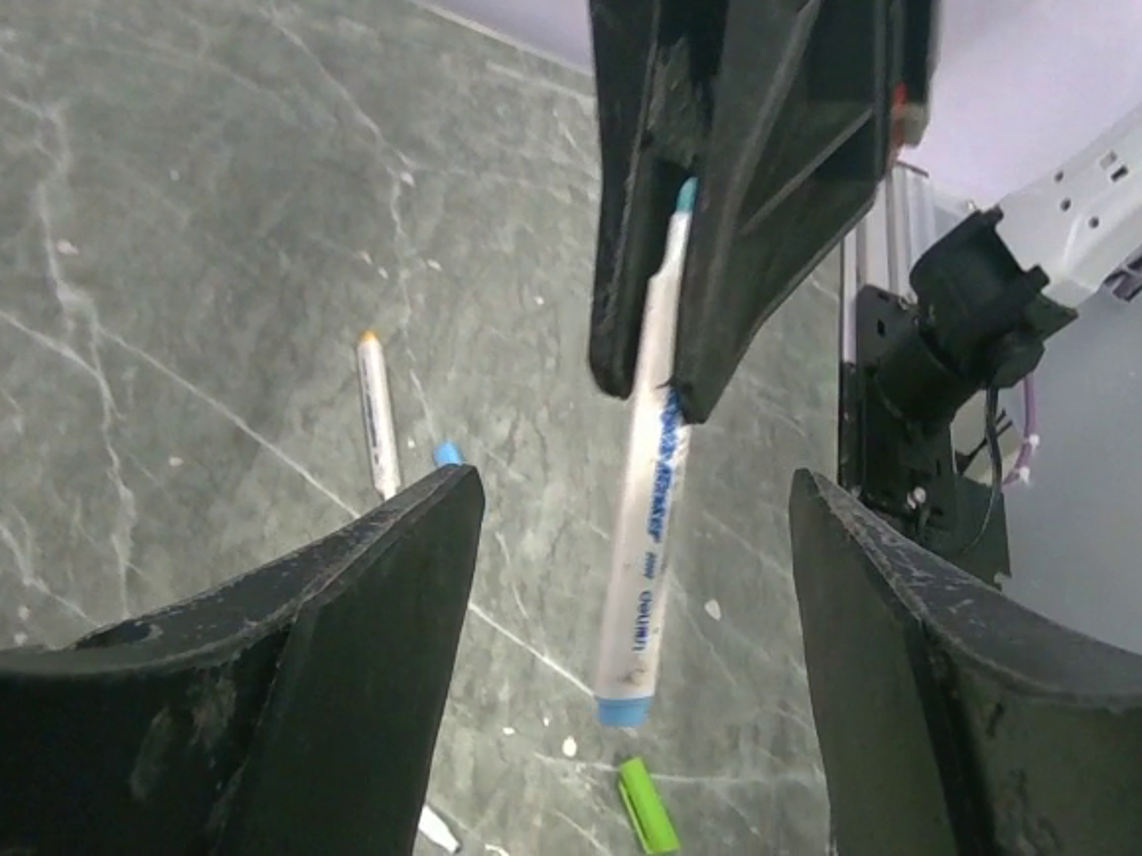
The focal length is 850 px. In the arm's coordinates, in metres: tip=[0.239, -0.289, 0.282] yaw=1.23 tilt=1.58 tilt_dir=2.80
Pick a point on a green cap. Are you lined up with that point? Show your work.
Green cap: at (638, 795)
Going straight down, the gripper lands at: (599, 548)
Error right in the image: about 0.082 m
Error up in the image: about 0.018 m, after correcting for the viewing angle (in raw pixels, the point is below the landing spot)
Image right, in the arm's axes = (cos(yaw), sin(yaw)) = (cos(1.23), sin(1.23)) = (0.334, 0.942)
Image up, in the arm's axes = (-sin(yaw), cos(yaw)) = (-0.942, 0.334)
Move = error right * image right + error up * image up = 0.082 * (0.334, 0.942) + 0.018 * (-0.942, 0.334) = (0.010, 0.083) m
New position = tip + move = (0.239, -0.289) + (0.010, 0.083) = (0.249, -0.206) m
Length of the move = sqrt(0.010^2 + 0.083^2) = 0.084 m
Lined up (within 0.02 m)? 0.084 >= 0.02, so no
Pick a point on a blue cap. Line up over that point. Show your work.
Blue cap: at (620, 713)
Going straight down, the gripper lands at: (599, 548)
Error right in the image: about 0.012 m
Error up in the image: about -0.022 m
Image right, in the arm's axes = (cos(yaw), sin(yaw)) = (cos(1.23), sin(1.23)) = (0.334, 0.942)
Image up, in the arm's axes = (-sin(yaw), cos(yaw)) = (-0.942, 0.334)
Move = error right * image right + error up * image up = 0.012 * (0.334, 0.942) + (-0.022) * (-0.942, 0.334) = (0.025, 0.004) m
New position = tip + move = (0.239, -0.289) + (0.025, 0.004) = (0.264, -0.285) m
Length of the move = sqrt(0.025^2 + 0.004^2) = 0.025 m
Lined up already (within 0.02 m)? 0.025 >= 0.02, so no
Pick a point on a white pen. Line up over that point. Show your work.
White pen: at (632, 614)
Going straight down, the gripper lands at: (599, 548)
Error right in the image: about 0.009 m
Error up in the image: about -0.008 m
Image right, in the arm's axes = (cos(yaw), sin(yaw)) = (cos(1.23), sin(1.23)) = (0.334, 0.942)
Image up, in the arm's axes = (-sin(yaw), cos(yaw)) = (-0.942, 0.334)
Move = error right * image right + error up * image up = 0.009 * (0.334, 0.942) + (-0.008) * (-0.942, 0.334) = (0.011, 0.006) m
New position = tip + move = (0.239, -0.289) + (0.011, 0.006) = (0.250, -0.283) m
Length of the move = sqrt(0.011^2 + 0.006^2) = 0.013 m
Lined up already (within 0.02 m)? 0.013 < 0.02, so yes
